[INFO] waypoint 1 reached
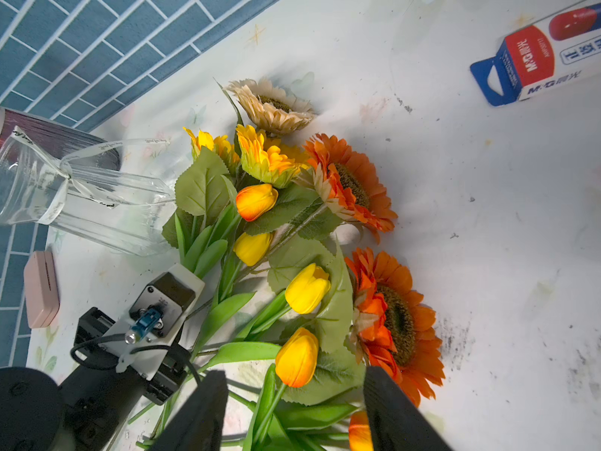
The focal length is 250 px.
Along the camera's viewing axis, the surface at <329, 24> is 32.9cm out.
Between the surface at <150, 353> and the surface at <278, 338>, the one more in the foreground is the surface at <150, 353>.
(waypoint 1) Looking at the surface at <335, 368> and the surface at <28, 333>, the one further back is the surface at <28, 333>.
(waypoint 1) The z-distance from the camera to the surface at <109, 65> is 47.0cm.
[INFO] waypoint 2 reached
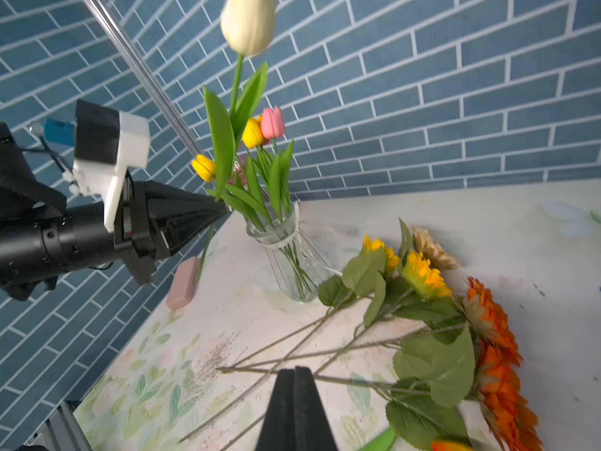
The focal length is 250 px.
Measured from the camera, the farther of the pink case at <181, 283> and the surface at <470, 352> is the pink case at <181, 283>.
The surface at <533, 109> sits 44.4cm from the camera.
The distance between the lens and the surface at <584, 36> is 37.0cm.
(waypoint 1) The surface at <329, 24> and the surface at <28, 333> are 88.7cm apart.
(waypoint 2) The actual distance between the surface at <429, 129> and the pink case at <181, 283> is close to 70.5cm.
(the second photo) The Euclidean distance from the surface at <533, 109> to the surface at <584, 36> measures 9.6cm.
